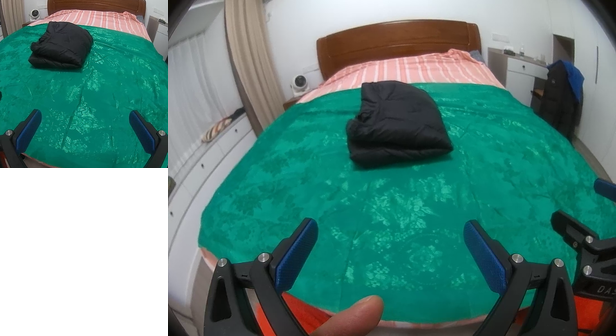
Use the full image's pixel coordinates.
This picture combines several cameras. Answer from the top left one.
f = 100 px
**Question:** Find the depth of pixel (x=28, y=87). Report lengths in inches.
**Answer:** Somewhere near 14.9 inches.

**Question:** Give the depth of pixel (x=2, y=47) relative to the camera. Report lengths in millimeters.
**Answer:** 638 millimeters or so.

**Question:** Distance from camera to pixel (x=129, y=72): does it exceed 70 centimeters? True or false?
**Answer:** False.

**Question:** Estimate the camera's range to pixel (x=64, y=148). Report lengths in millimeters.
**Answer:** It's 226 millimeters away.

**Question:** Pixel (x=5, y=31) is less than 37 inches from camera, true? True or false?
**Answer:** False.

